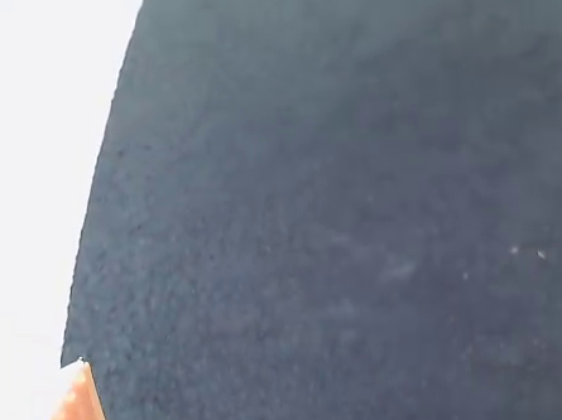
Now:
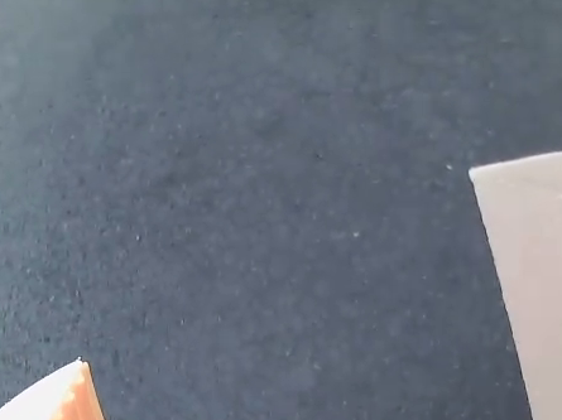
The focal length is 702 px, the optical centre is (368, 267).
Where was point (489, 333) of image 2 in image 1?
out of view
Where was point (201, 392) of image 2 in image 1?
[559, 151]
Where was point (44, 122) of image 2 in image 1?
[437, 13]
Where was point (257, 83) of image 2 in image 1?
out of view
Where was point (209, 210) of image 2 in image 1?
[557, 69]
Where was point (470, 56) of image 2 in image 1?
out of view
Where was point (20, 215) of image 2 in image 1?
[428, 55]
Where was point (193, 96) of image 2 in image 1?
[538, 16]
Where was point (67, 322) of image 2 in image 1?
[469, 109]
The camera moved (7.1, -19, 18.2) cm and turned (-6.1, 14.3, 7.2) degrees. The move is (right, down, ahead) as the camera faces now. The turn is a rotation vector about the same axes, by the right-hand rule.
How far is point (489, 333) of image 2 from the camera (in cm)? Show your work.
Match in image 1: out of view, so can't triangulate
Depth ≈ 30.5 cm
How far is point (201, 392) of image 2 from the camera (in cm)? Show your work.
Match in image 1: (559, 151)
Lens distortion: too large to triangulate
Depth ≈ 28.2 cm
